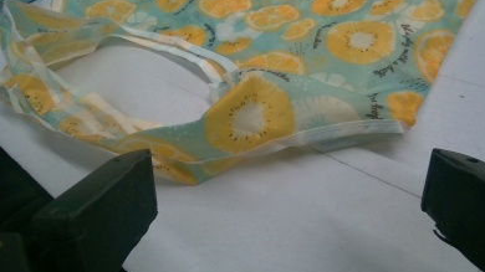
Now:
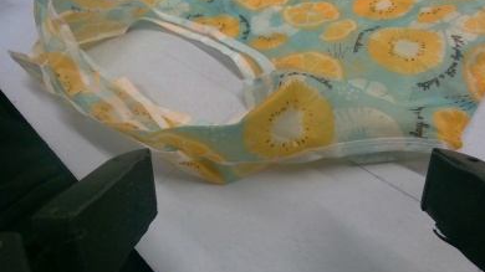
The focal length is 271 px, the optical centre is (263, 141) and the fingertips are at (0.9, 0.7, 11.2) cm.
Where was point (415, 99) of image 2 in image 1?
[373, 87]
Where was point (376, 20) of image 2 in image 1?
[333, 17]
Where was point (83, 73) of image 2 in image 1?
[53, 92]
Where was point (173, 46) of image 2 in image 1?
[142, 59]
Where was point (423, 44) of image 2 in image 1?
[376, 34]
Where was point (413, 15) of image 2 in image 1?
[366, 9]
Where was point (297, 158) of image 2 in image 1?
[262, 150]
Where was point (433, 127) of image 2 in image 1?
[387, 108]
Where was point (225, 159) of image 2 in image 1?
[193, 158]
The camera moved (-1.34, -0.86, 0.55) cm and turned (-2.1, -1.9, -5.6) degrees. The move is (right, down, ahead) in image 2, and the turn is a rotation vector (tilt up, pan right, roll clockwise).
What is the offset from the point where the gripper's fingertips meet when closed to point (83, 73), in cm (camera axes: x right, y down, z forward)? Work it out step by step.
Match in image 1: (53, 92)
Lens distortion: small
Corrected for the turn = (53, 92) rotated by (2.1, 1.9, 5.6) degrees = (71, 63)
Disparity in x = 71 − 83 = -12 px
Pixels from centre = 71 − 263 = -192 px
Depth = (focal length × move right − pixels from centre × move ahead) ÷ disparity = (271 × (-1.34) − (-192) × 0.55) ÷ (-12) = (-363.14 − (-105.6)) ÷ (-12) = -257.54 ÷ (-12) = 21.5 cm
Right of the camera ≈ -14.5 cm
Down from the camera ≈ -5.4 cm
From the fingertips = (right, down, depth) − fingertips = (-14.5, -5.4, 21.5) − (0.9, 0.7, 11.2) = (-15.4, -6.1, 10.3) cm
Would the fingertips close on that exact spot? no
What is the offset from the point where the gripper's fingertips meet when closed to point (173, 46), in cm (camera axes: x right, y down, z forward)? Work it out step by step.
Match in image 1: (142, 59)
Lens distortion: small
Corrected for the turn = (142, 59) rotated by (2.1, 1.9, 5.6) degrees = (160, 38)
Disparity in x = 160 − 173 = -13 px
Pixels from centre = 160 − 263 = -103 px
Depth = (focal length × move right − pixels from centre × move ahead) ÷ disparity = (271 × (-1.34) − (-103) × 0.55) ÷ (-13) = (-363.14 − (-56.65)) ÷ (-13) = -306.49 ÷ (-13) = 23.6 cm
Right of the camera = (x − centre x) × depth ÷ focal length = (173 − 263) × 23.6 ÷ 271 = -7.8 cm
Down from the camera = (y − centre y) × depth ÷ focal length = (46 − 141) × 23.6 ÷ 271 = -8.3 cm
From the fingertips = (right, down, depth) − fingertips = (-7.8, -8.3, 23.6) − (0.9, 0.7, 11.2) = (-8.7, -9.0, 12.4) cm
Would the fingertips close on that exact spot? no
